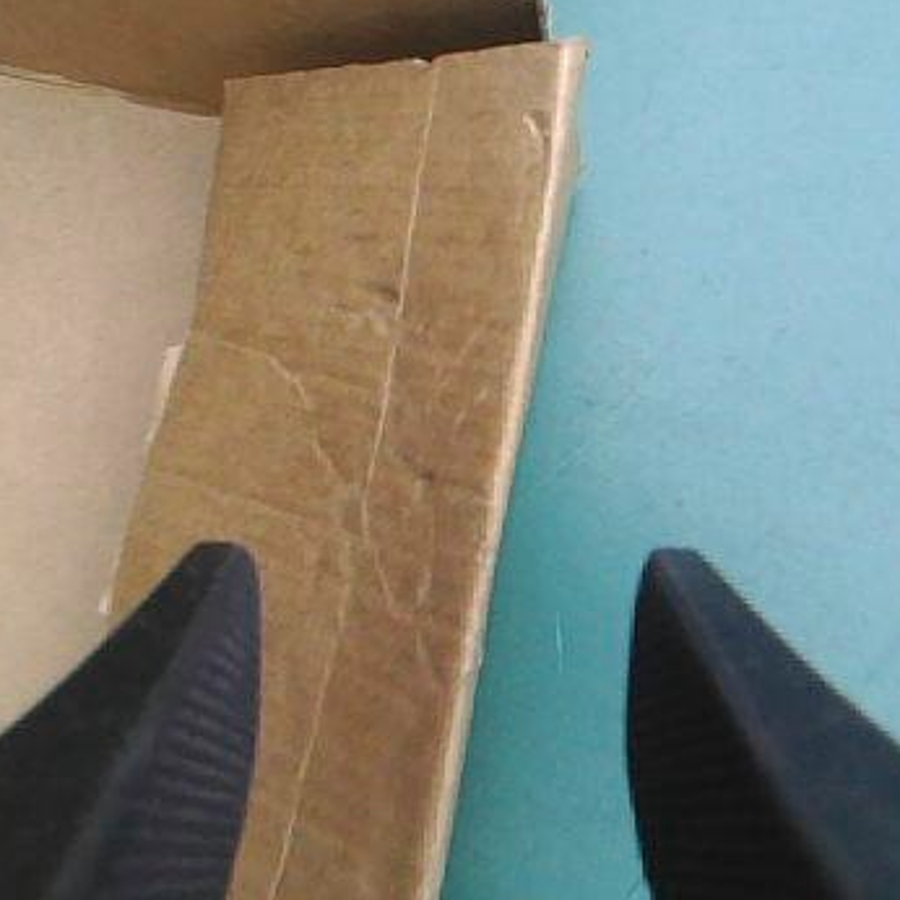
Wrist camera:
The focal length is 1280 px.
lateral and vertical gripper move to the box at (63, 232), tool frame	Left 9.2 centimeters, down 2.4 centimeters.
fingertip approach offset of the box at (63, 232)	20.0 centimeters.
